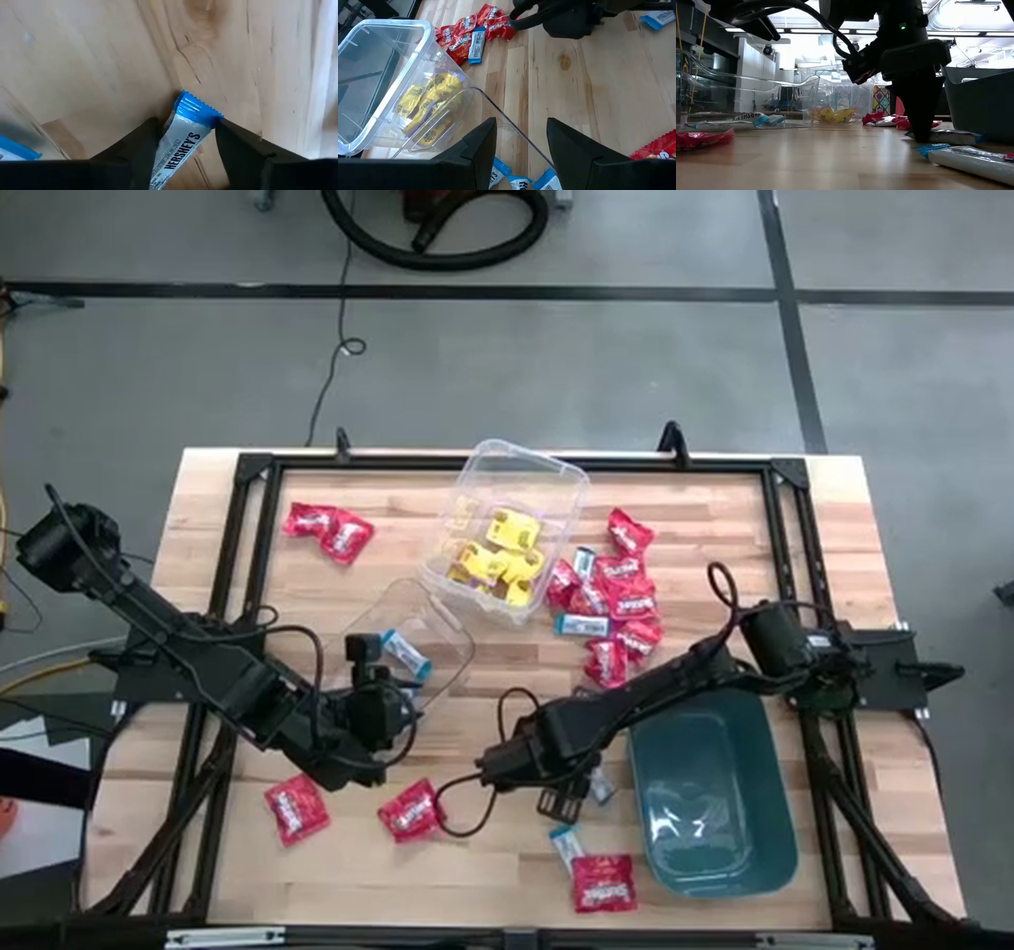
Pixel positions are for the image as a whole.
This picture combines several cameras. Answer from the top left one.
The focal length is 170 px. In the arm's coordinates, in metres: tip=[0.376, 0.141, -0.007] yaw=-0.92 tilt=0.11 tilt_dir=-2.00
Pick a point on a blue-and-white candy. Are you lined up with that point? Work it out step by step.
Blue-and-white candy: pixel (182, 138)
Going straight down, the gripper lands at: (189, 124)
Offset right in the picture: about -0.006 m
Offset up in the picture: about -0.003 m
Picture right, in the arm's axes = (cos(yaw), sin(yaw)) = (cos(-0.92), sin(-0.92)) = (0.606, -0.796)
Picture up, in the arm's axes = (-sin(yaw), cos(yaw)) = (0.796, 0.606)
Move = offset right * picture right + offset up * picture up = -0.006 * (0.606, -0.796) + (-0.003) * (0.796, 0.606) = (-0.006, 0.003) m
Goal = tip + move = (0.376, 0.141) + (-0.006, 0.003) = (0.370, 0.144) m
Length of the move = sqrt((-0.006)^2 + 0.003^2) = 0.007 m
Lined up (within 0.02 m)? 0.007 < 0.02, so yes
